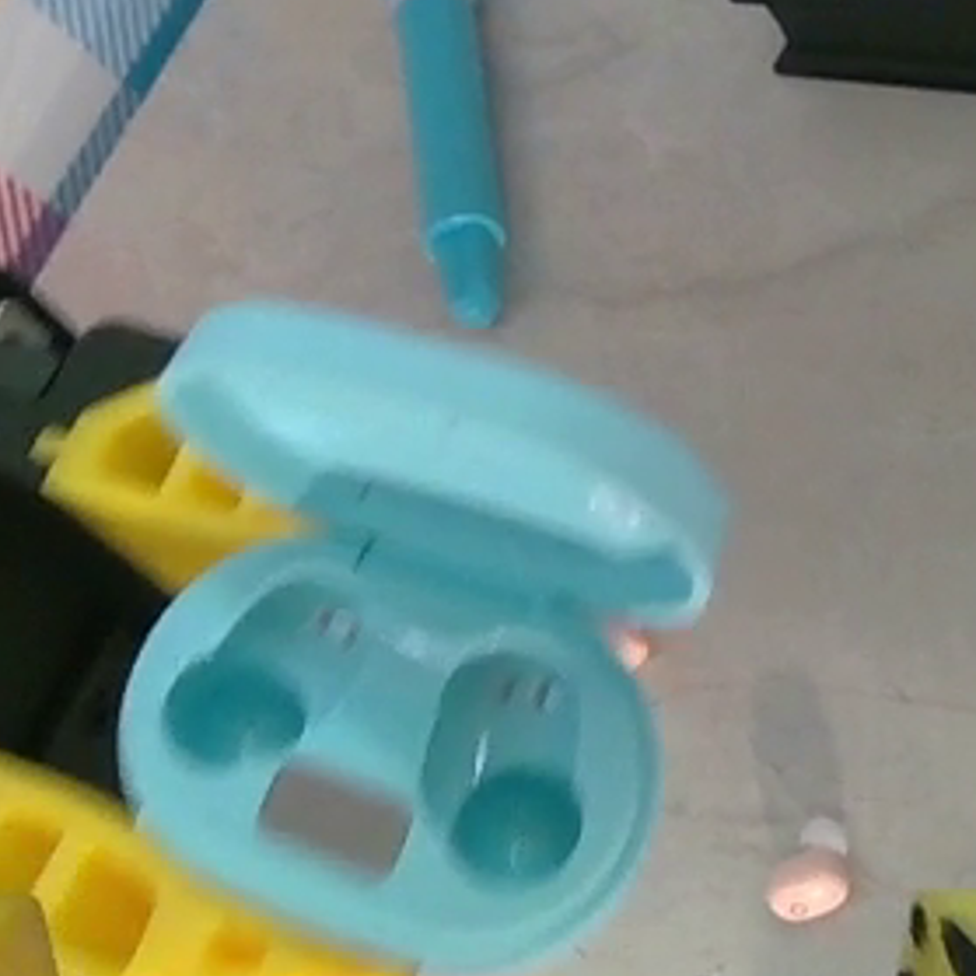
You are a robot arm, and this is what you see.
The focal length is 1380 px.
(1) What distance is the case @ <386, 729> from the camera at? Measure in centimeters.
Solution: 14.2 cm
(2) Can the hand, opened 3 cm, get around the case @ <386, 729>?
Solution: no
